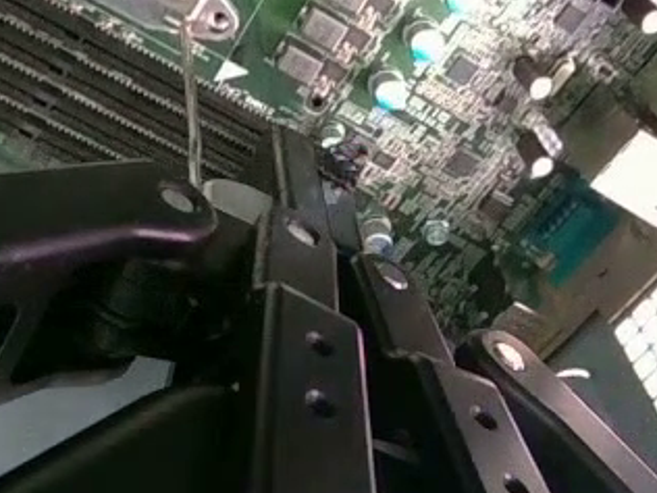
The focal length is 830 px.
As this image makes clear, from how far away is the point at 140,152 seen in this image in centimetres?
21.6

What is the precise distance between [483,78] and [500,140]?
0.061 feet

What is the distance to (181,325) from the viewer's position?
110 millimetres

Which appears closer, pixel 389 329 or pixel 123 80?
pixel 389 329

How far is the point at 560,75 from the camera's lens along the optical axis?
0.687ft

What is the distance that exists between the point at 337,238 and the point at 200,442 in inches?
2.35

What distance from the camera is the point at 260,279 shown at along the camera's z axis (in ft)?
0.35

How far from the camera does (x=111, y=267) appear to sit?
0.10 metres

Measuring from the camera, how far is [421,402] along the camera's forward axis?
0.10 m

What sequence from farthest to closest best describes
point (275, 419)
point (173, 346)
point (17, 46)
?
point (17, 46) → point (173, 346) → point (275, 419)

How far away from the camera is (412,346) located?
0.366ft

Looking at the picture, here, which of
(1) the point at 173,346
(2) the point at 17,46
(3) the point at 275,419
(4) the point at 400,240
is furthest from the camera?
(4) the point at 400,240

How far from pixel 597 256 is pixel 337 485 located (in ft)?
0.55

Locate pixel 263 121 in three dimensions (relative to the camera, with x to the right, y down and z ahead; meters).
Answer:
(-0.017, -0.032, 0.212)

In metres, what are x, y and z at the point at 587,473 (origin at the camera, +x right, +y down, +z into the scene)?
(0.032, 0.028, 0.106)

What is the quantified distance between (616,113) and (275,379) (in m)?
0.15

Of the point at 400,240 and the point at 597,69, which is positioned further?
the point at 400,240

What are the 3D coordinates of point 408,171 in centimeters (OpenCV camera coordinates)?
(2.1, -2.0, 22.5)

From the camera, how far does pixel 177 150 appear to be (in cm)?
21.6

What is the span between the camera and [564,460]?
0.11 meters

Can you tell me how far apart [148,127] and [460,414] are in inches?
5.57

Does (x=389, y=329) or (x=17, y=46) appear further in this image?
(x=17, y=46)

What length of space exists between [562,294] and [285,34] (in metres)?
0.10
